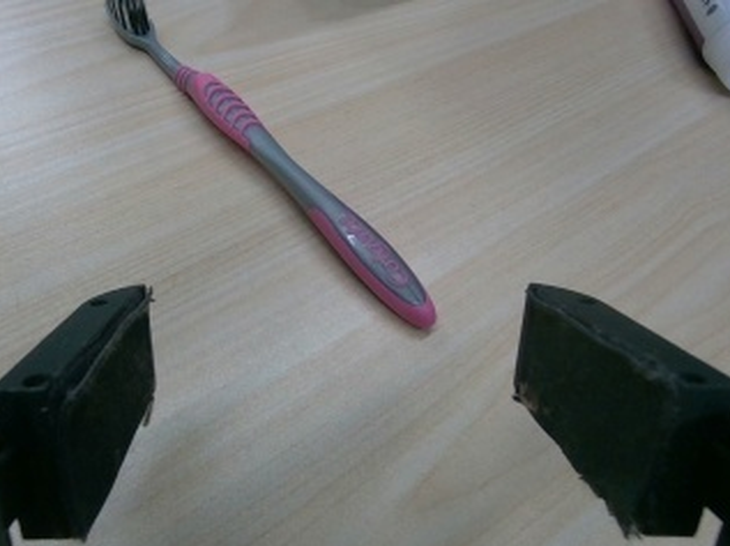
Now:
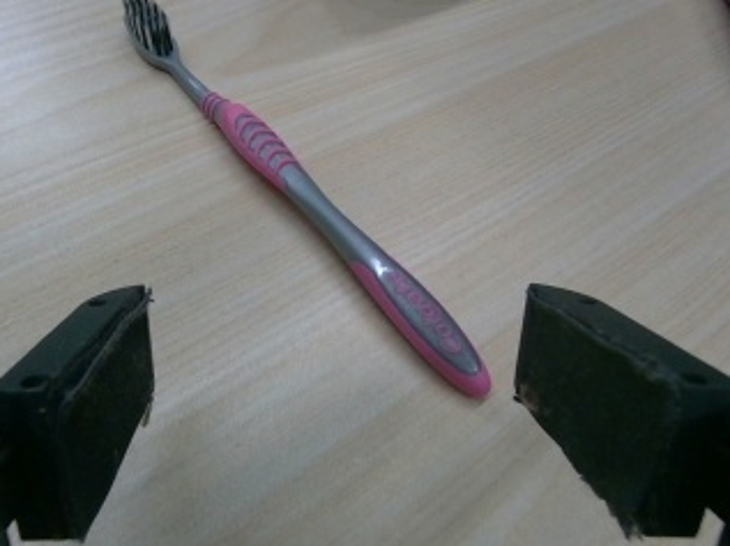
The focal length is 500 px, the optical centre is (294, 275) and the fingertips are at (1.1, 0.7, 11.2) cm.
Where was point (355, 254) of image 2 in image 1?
[313, 202]
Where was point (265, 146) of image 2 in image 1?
[232, 110]
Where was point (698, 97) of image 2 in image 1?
[640, 79]
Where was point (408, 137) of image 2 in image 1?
[369, 108]
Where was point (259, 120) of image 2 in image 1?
[226, 88]
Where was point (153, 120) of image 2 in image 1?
[129, 92]
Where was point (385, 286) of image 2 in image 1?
[339, 229]
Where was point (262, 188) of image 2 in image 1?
[229, 149]
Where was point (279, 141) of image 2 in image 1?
[245, 106]
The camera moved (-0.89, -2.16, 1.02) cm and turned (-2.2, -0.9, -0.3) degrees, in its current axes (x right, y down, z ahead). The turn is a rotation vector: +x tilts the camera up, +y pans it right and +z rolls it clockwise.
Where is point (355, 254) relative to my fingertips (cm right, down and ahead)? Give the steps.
Same point in image 1: (313, 202)
Lens distortion: small
With the camera's turn undone = (313, 202) rotated by (2.2, 0.9, 0.3) degrees = (321, 182)
Parallax in y = 182 − 254 = -72 px
Pixels from centre = 182 − 275 = -93 px
Depth = (focal length × move down − pixels from centre × move ahead) / parallax = (500 × (-2.16) − (-93) × 1.02) / (-72) = (-1080 − (-94.86)) / (-72) = -985.14 / (-72) = 13.7 cm
Right of the camera = (x − centre x) × depth / focal length = (355 − 294) × 13.7 / 500 = 1.7 cm
Down from the camera = (y − centre y) × depth / focal length = (254 − 275) × 13.7 / 500 = -0.6 cm
From the fingertips = (right, down, depth) − fingertips = (1.7, -0.6, 13.7) − (1.1, 0.7, 11.2) = (0.6, -1.3, 2.5) cm
Between the fingers? no
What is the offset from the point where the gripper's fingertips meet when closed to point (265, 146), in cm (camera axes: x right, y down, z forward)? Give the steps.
Same point in image 1: (232, 110)
Lens distortion: small
With the camera's turn undone = (232, 110) rotated by (2.2, 0.9, 0.3) degrees = (240, 88)
Parallax in y = 88 − 146 = -58 px
Pixels from centre = 88 − 275 = -187 px
Depth = (focal length × move down − pixels from centre × move ahead) / parallax = (500 × (-2.16) − (-187) × 1.02) / (-58) = (-1080 − (-190.74)) / (-58) = -889.26 / (-58) = 15.3 cm
Right of the camera = (x − centre x) × depth / focal length = (265 − 294) × 15.3 / 500 = -0.9 cm
Down from the camera = (y − centre y) × depth / focal length = (146 − 275) × 15.3 / 500 = -3.9 cm
From the fingertips = (right, down, depth) − fingertips = (-0.9, -3.9, 15.3) − (1.1, 0.7, 11.2) = (-2.0, -4.6, 4.1) cm
Between the fingers? no
